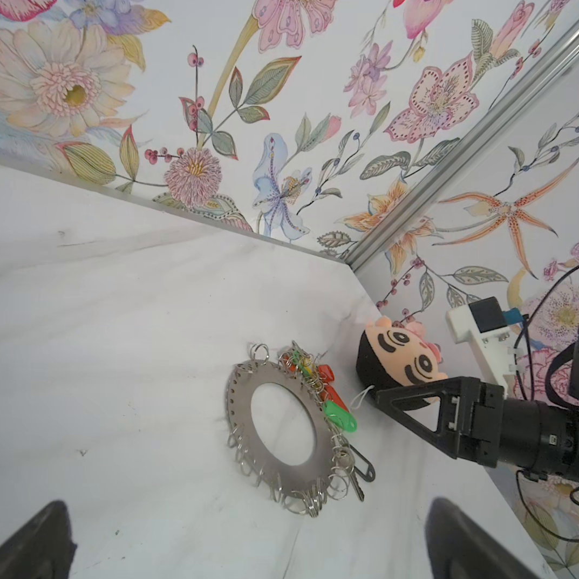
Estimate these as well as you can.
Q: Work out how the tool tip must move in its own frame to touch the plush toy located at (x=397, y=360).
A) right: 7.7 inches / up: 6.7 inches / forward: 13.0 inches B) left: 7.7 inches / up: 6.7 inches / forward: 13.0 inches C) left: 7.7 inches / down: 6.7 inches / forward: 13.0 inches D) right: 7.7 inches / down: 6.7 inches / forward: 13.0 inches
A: D)
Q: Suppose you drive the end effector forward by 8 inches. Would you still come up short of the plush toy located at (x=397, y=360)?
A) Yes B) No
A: A)
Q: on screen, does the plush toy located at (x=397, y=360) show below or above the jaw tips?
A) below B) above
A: B)
